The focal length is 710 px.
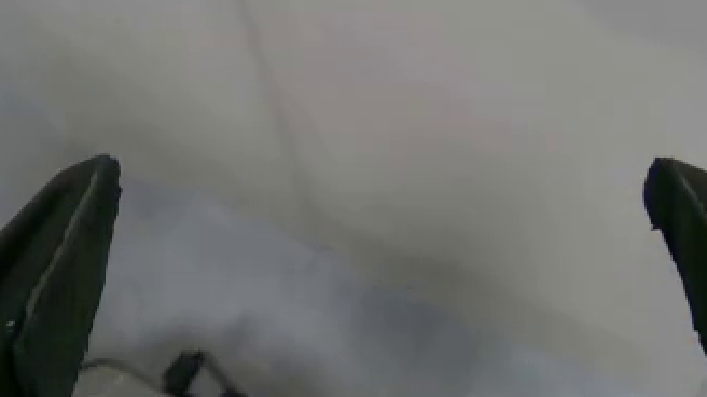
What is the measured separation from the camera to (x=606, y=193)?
419 millimetres

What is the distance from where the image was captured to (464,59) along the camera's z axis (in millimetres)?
392

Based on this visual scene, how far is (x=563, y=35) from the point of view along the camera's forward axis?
13.53 inches

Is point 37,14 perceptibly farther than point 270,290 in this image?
No

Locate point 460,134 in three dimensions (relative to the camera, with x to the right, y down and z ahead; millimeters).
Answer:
(67, -41, 451)

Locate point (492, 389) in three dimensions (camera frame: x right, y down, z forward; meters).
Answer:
(0.162, 0.222, 0.832)

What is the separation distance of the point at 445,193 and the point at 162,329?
571mm

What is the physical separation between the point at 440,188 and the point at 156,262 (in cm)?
59.6

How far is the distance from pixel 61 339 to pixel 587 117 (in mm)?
324

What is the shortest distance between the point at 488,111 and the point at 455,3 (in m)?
0.08

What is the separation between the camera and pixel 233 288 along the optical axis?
3.124 ft

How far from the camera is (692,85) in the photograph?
0.33 metres

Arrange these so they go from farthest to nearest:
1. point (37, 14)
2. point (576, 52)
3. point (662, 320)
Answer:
point (37, 14)
point (662, 320)
point (576, 52)

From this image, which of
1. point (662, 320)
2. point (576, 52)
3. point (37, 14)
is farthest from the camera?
point (37, 14)

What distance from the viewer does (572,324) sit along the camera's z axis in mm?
573

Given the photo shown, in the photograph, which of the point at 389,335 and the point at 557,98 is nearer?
the point at 557,98

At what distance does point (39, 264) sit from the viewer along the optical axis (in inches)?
4.18

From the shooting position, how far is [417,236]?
23.35 inches

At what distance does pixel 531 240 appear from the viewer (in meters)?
0.50

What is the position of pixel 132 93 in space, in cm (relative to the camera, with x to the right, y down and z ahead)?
(-22.3, -10.6, 70.9)

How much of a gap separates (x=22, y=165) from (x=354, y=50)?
671 millimetres

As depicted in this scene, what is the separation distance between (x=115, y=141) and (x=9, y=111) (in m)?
0.15

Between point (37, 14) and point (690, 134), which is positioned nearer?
point (690, 134)
